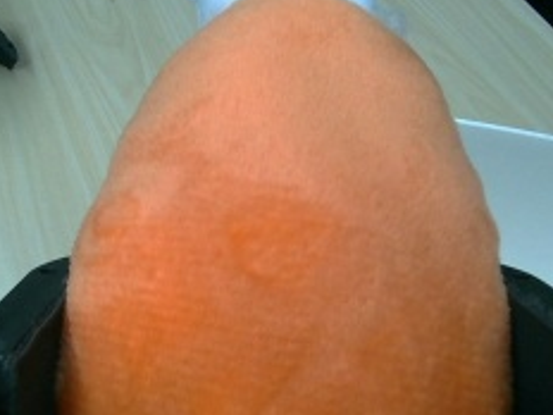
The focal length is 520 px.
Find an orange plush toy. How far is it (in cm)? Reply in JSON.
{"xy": [284, 375], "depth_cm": 6.1}
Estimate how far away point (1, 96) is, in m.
0.40
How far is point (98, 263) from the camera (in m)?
0.07
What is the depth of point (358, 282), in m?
0.06
